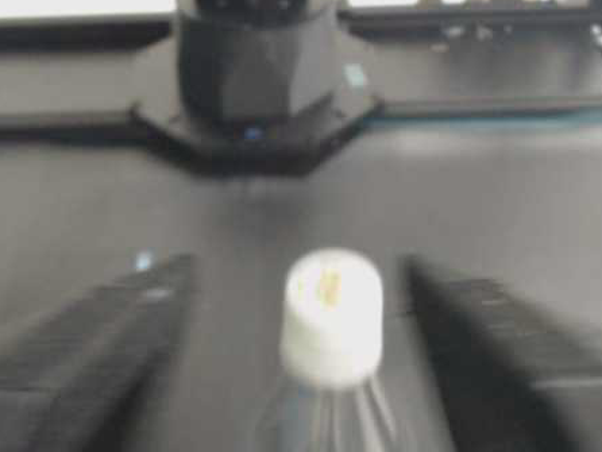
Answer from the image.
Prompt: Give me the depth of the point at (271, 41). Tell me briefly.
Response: Along the camera's viewing axis, the point at (271, 41) is 58.1 centimeters out.

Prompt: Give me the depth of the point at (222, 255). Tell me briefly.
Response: Along the camera's viewing axis, the point at (222, 255) is 54.0 centimeters out.

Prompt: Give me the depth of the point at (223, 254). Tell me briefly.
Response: Along the camera's viewing axis, the point at (223, 254) is 54.1 centimeters out.

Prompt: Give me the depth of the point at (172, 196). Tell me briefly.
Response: Along the camera's viewing axis, the point at (172, 196) is 59.0 centimeters out.

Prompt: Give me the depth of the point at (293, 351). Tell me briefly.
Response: Along the camera's viewing axis, the point at (293, 351) is 23.8 centimeters out.

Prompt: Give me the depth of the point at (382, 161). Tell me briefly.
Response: Along the camera's viewing axis, the point at (382, 161) is 62.0 centimeters out.

